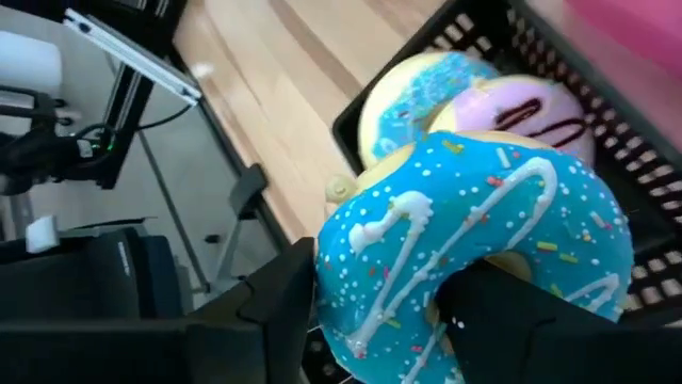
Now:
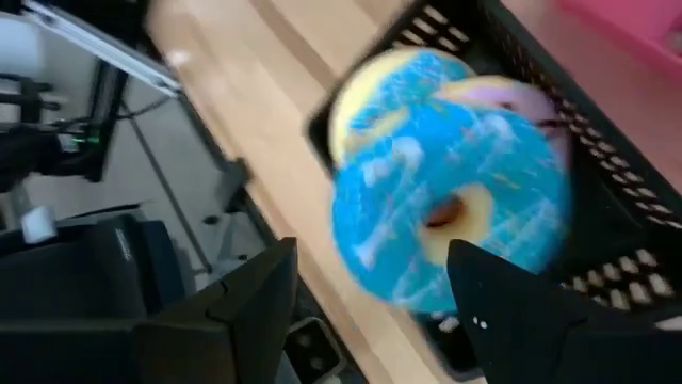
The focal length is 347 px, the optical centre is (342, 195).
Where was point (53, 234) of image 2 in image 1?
[56, 243]
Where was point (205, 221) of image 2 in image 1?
[206, 239]
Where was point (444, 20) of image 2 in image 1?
[473, 30]
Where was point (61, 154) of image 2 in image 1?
[78, 157]
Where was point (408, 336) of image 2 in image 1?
hidden
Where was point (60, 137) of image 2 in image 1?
[78, 141]
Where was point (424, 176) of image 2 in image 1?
moved
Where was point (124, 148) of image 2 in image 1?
[131, 165]
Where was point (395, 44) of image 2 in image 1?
[427, 49]
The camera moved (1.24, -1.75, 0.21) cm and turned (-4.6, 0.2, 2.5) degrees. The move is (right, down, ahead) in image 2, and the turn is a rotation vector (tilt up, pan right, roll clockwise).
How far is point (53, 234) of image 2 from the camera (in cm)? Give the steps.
Match in image 1: (56, 243)
Lens distortion: small
Corrected for the turn = (56, 243) rotated by (4.6, -0.2, -2.5) degrees = (58, 227)
Disparity in y = 227 - 234 = -7 px, too small to triangulate
Depth ≈ 112.8 cm
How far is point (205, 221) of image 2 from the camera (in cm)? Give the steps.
Match in image 1: (206, 239)
Lens distortion: small
Corrected for the turn = (206, 239) rotated by (4.6, -0.2, -2.5) degrees = (207, 217)
Disparity in y = 217 - 221 = -4 px, too small to triangulate
Depth ≈ 188.5 cm
